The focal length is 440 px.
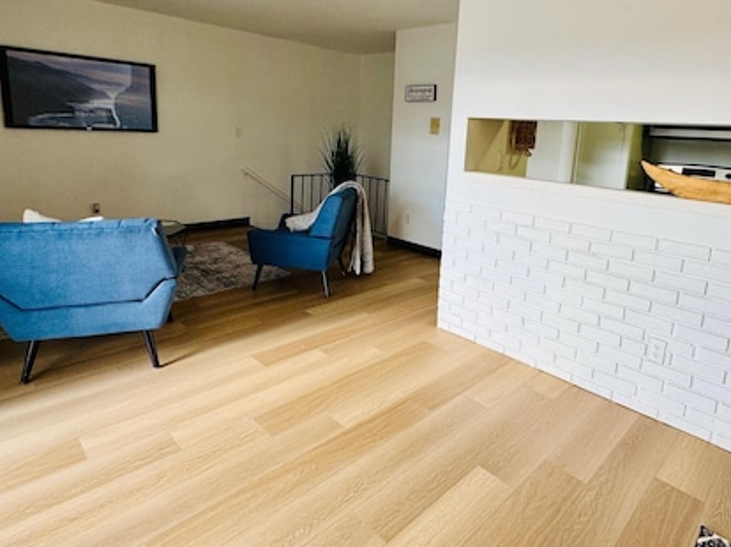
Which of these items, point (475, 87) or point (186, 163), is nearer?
point (475, 87)

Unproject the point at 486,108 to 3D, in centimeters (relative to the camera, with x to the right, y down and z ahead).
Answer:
(75, -103, 256)

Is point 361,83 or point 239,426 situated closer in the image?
point 239,426

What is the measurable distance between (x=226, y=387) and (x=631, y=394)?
209 cm

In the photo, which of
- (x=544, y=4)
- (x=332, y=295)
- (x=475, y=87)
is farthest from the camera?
(x=332, y=295)

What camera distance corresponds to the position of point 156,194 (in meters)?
5.14

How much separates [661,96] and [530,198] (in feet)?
2.76

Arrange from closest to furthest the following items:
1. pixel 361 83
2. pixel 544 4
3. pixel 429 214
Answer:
pixel 544 4, pixel 429 214, pixel 361 83

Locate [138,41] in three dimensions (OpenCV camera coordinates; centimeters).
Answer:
(-234, -245, 458)

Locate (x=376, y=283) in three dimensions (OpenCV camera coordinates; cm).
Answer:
(13, 5, 408)

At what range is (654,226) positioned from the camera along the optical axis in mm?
2020

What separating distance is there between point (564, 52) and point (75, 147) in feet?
14.9

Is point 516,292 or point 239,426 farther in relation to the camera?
point 516,292

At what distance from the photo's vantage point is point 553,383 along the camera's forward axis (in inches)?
98.9

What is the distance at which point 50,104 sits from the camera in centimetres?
426

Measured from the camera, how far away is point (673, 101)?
71.7 inches

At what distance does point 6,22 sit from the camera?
388cm

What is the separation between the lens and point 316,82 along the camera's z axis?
5.95m

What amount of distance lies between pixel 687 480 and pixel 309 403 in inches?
66.3

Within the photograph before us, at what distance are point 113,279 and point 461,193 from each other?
2029 mm

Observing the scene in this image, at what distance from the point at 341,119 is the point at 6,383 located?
4.98 meters

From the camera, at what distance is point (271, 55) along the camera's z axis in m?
5.49

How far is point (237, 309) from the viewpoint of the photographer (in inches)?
136
